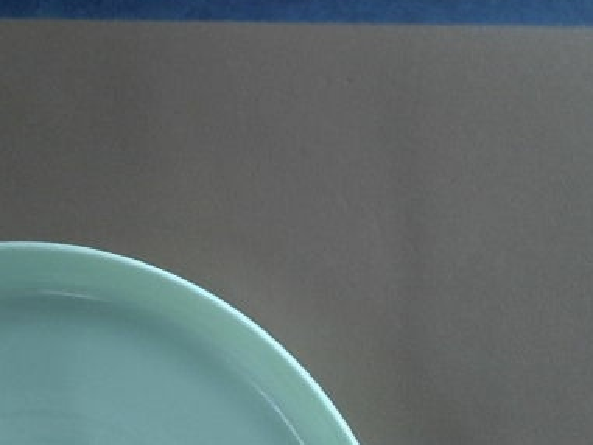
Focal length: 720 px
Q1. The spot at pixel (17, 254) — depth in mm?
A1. approx. 172 millimeters

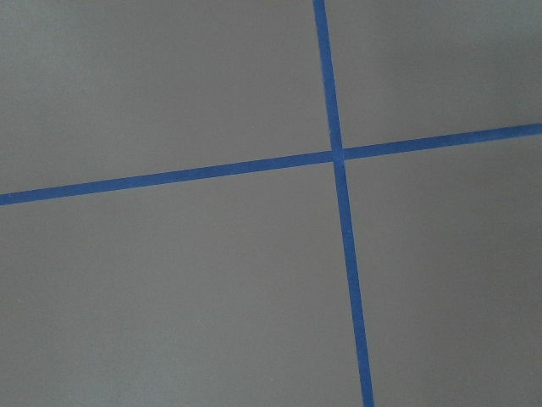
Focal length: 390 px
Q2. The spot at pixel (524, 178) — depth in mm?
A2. approx. 345 millimeters

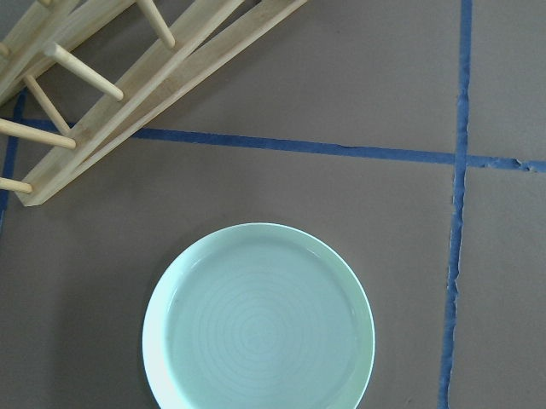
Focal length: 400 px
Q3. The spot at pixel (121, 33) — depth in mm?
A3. approx. 368 millimeters

